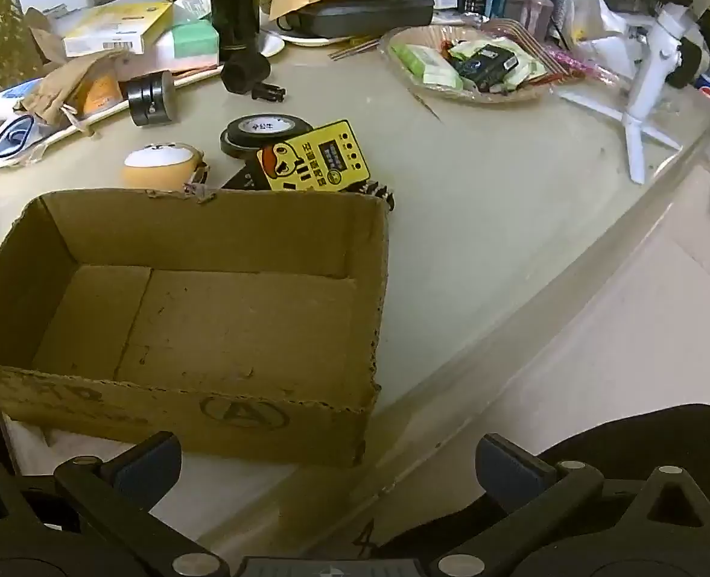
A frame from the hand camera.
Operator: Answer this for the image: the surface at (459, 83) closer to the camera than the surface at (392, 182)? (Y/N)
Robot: N
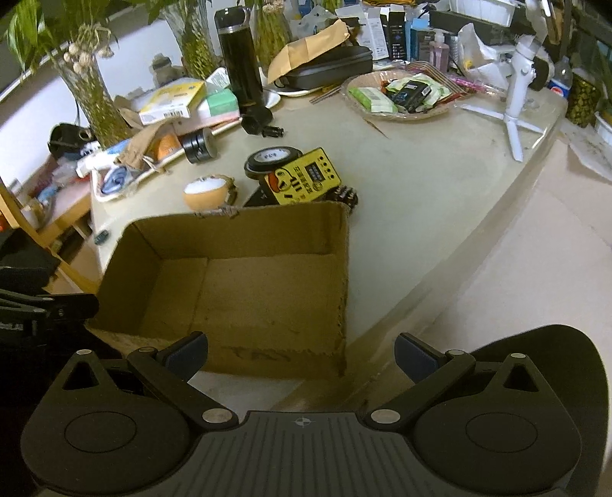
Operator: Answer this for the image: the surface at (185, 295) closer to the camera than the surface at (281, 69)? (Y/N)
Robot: Y
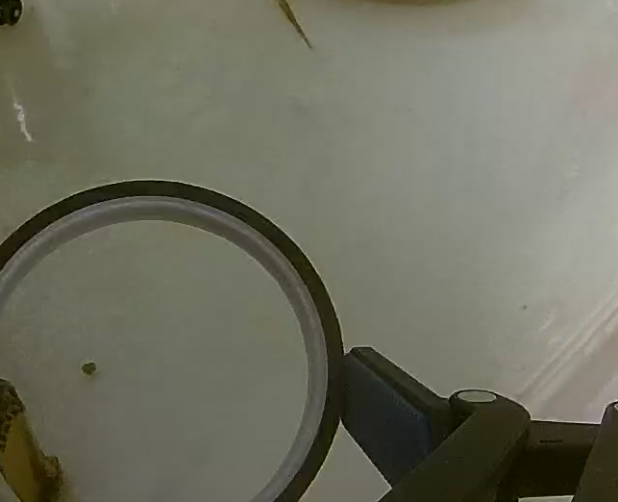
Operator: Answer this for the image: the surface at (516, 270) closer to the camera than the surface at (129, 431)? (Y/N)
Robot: N
